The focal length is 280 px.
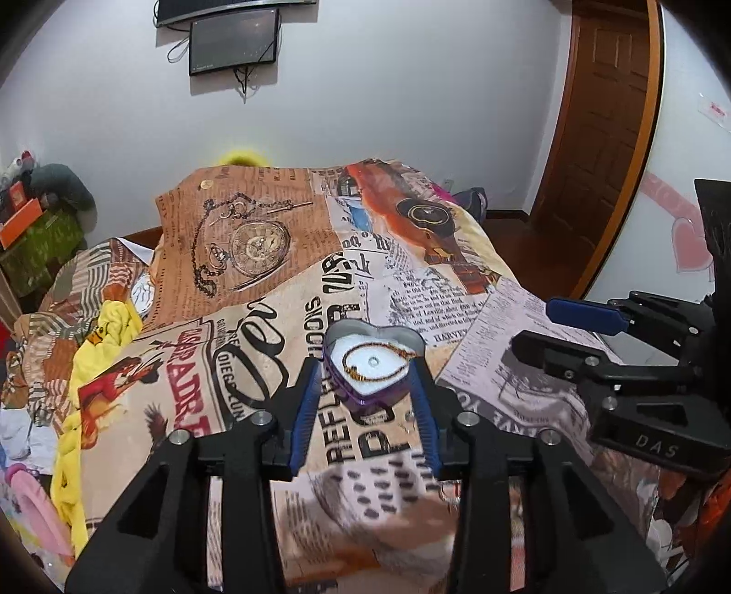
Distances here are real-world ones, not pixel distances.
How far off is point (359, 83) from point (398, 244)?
1099 mm

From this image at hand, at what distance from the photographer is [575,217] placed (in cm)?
150.8

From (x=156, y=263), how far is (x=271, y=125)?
95.5 centimetres

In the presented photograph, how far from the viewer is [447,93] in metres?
1.219

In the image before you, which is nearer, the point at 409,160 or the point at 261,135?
the point at 261,135

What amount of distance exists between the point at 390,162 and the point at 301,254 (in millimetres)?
486

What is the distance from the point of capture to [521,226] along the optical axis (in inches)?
77.11

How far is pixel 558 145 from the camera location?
1456mm

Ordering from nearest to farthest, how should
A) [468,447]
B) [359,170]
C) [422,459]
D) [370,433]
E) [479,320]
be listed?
[468,447] → [422,459] → [370,433] → [479,320] → [359,170]

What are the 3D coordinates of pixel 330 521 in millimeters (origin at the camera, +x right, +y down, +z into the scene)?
(-26, 162, 155)

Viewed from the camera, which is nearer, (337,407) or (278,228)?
(337,407)

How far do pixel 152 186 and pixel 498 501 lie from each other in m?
1.605

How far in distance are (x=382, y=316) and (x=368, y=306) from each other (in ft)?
0.070

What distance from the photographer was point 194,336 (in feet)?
1.140

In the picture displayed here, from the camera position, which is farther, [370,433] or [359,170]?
[359,170]

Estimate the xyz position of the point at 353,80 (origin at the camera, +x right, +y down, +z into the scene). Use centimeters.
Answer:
(-6.0, -104.1, 106.5)

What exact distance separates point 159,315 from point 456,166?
1735 mm

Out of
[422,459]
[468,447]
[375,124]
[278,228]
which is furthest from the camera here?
[375,124]

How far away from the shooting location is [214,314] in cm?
43.2

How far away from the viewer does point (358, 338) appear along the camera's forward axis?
0.959 feet

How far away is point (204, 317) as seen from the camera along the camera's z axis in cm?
43.4

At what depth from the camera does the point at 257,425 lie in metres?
0.073

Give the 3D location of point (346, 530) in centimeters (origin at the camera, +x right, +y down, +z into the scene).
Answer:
(-1.3, 16.5, 14.8)
